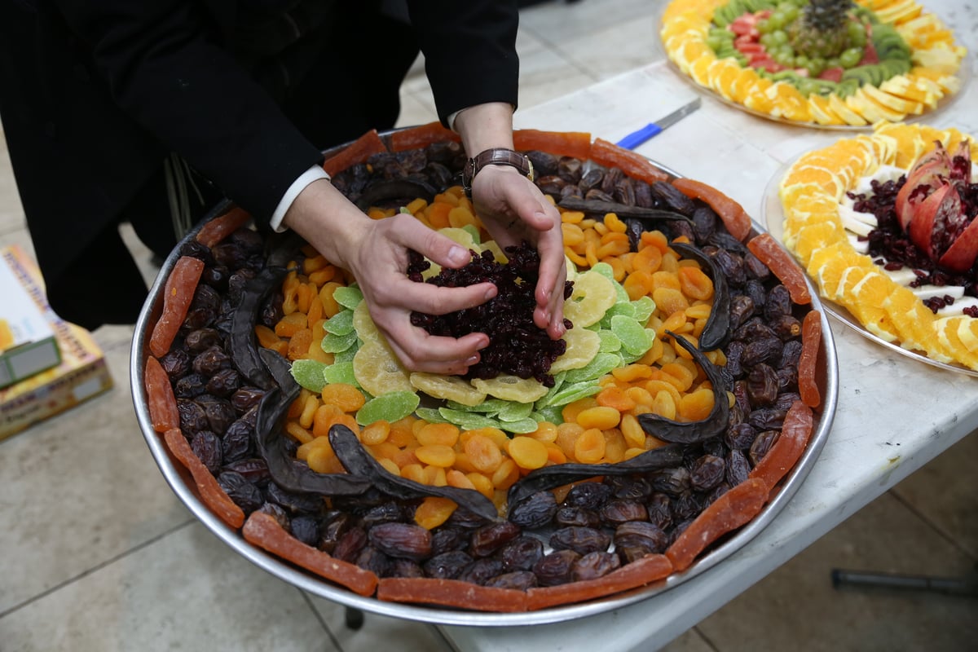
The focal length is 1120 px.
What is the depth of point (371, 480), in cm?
90.5
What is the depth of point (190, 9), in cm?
98.2
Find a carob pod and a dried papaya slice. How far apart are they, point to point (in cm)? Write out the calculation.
Carob pod: pixel (591, 471), depth: about 91.2 cm
Dried papaya slice: pixel (451, 593), depth: about 83.8 cm
Offset across the image: about 13.9 cm
Depth offset = 91.2 - 83.8 = 7.4 cm
Straight-line distance = sqrt(offset across the image^2 + depth offset^2) = sqrt(13.9^2 + 7.4^2) = 15.7 cm
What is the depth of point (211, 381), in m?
0.978
